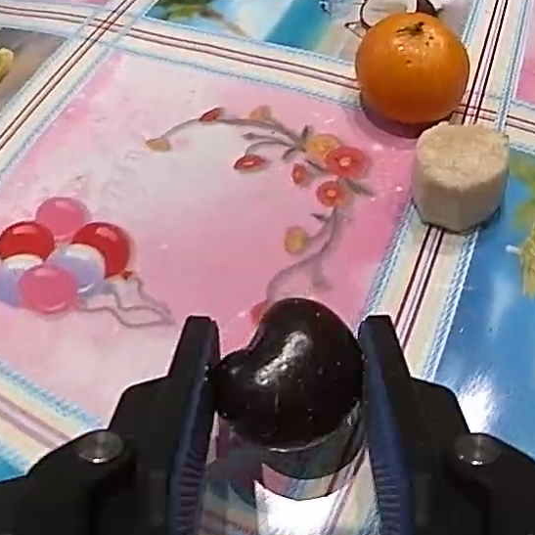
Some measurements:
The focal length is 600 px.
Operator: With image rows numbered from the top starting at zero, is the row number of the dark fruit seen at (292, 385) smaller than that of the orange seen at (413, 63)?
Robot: No.
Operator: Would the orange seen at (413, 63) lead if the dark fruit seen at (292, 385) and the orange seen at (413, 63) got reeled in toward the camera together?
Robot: No.
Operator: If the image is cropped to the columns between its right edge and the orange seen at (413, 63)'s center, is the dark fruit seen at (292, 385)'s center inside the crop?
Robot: No.
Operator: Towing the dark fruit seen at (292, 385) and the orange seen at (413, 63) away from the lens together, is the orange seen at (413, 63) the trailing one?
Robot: No.
